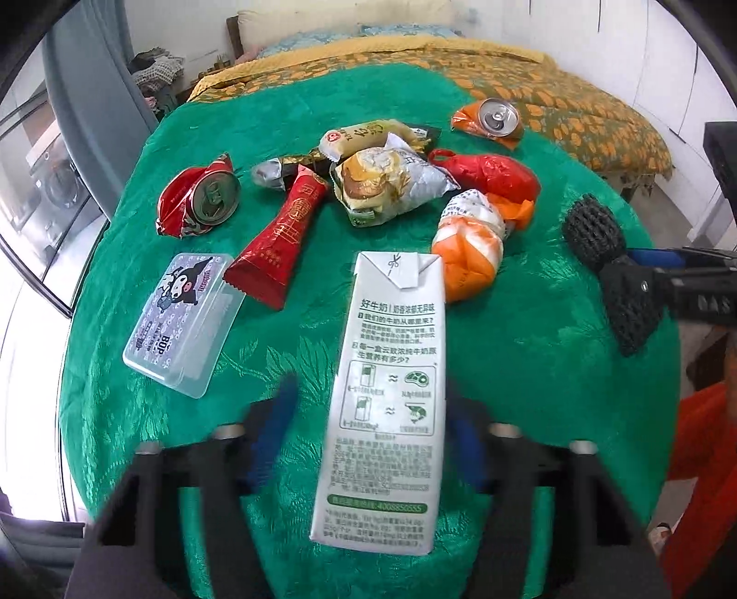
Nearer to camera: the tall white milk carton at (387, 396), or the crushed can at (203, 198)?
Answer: the tall white milk carton
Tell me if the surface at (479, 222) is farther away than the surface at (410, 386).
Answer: yes
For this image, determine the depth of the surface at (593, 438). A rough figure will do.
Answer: about 110 millimeters
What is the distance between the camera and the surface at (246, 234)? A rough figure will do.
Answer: about 218 millimeters
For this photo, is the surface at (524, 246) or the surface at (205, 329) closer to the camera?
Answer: the surface at (205, 329)
